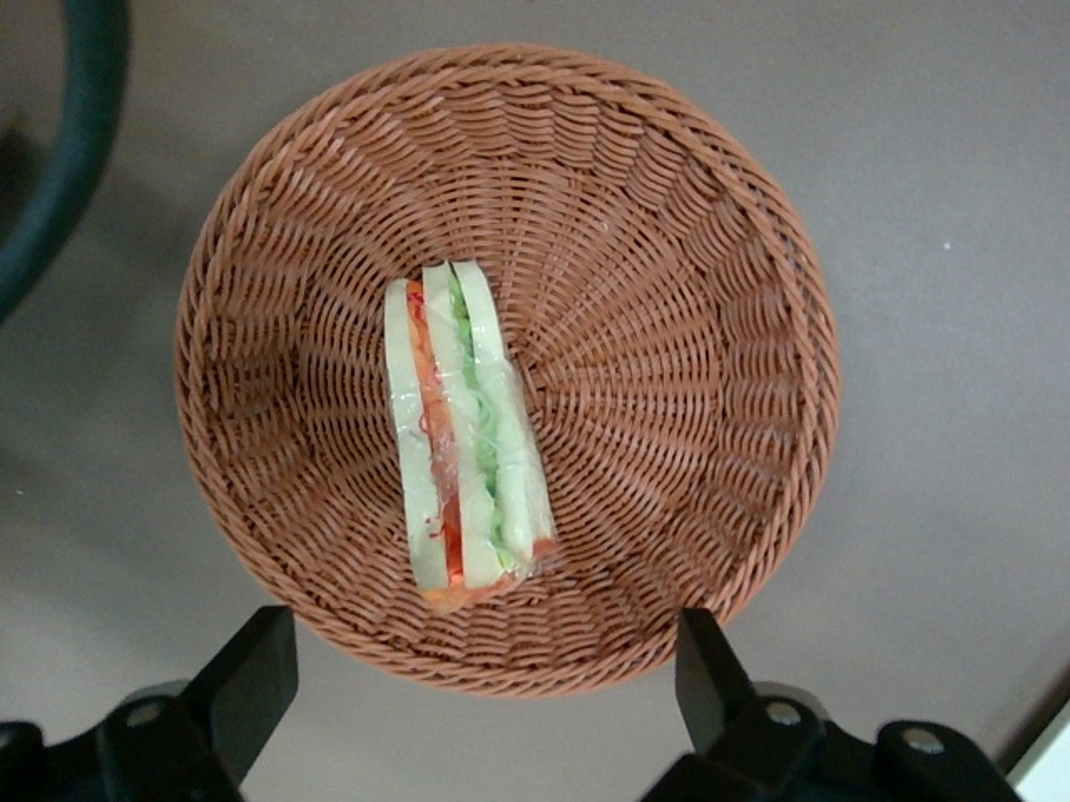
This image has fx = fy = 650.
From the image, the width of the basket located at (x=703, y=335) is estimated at twenty-nine centimetres.
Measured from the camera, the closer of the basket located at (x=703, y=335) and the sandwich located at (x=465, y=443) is the sandwich.
